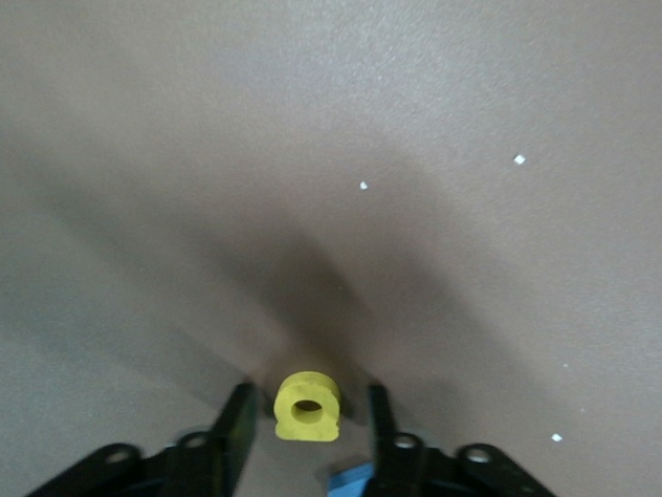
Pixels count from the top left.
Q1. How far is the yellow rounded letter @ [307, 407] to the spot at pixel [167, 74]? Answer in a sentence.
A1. distance from the yellow rounded letter @ [307, 407] to the spot at pixel [167, 74] is roughly 5.0 inches

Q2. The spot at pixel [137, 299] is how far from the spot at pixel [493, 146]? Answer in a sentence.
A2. Taking depth into account, the spot at pixel [493, 146] and the spot at pixel [137, 299] are 5.3 inches apart.

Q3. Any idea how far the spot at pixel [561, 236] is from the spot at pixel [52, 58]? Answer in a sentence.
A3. Between the spot at pixel [561, 236] and the spot at pixel [52, 58], the distance is 6.9 inches.

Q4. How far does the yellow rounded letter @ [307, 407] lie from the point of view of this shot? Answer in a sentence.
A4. The camera sees the yellow rounded letter @ [307, 407] at a depth of 6.1 inches.

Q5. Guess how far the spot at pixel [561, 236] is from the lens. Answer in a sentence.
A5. The depth of the spot at pixel [561, 236] is 5.3 inches.

